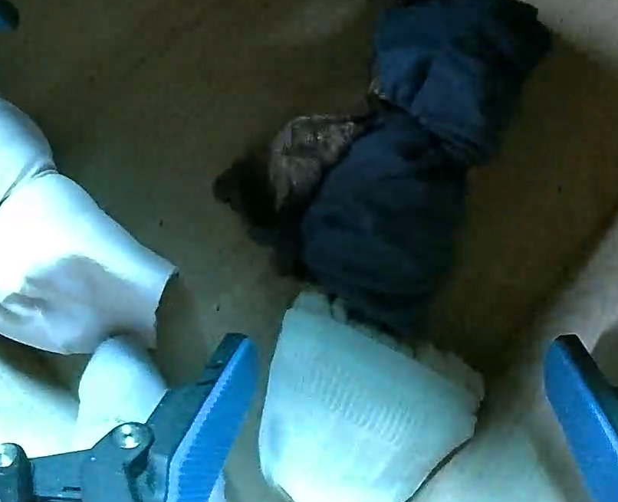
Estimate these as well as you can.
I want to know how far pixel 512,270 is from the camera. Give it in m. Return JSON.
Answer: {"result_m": 0.139}
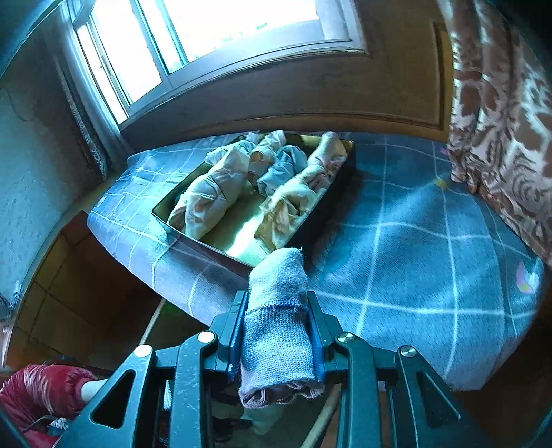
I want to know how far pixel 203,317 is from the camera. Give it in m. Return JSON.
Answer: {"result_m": 0.249}
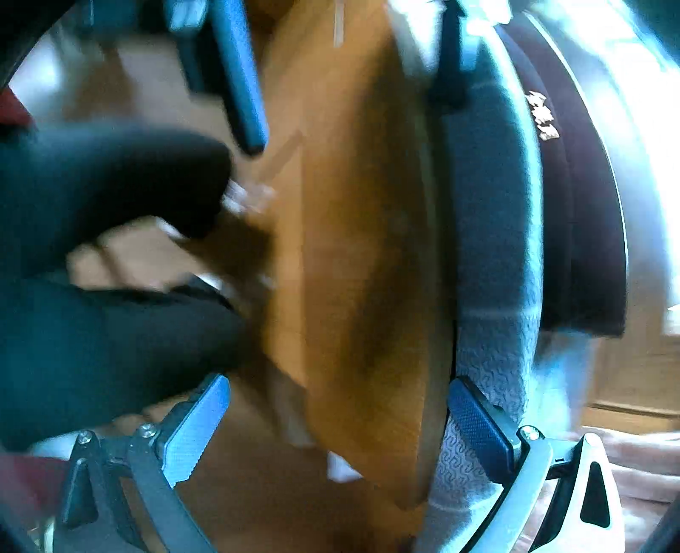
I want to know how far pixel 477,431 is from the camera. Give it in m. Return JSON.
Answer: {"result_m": 0.086}
